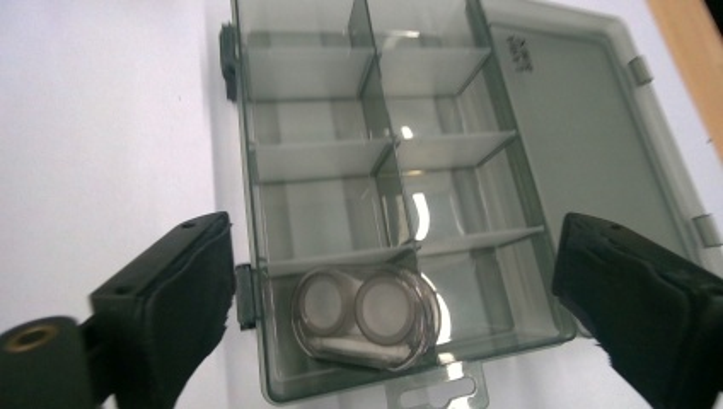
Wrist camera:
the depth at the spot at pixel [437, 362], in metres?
0.144
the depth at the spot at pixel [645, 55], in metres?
0.283
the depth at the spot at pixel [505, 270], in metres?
0.203
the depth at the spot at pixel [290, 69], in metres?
0.181
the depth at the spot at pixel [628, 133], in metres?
0.245
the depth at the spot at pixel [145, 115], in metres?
0.191
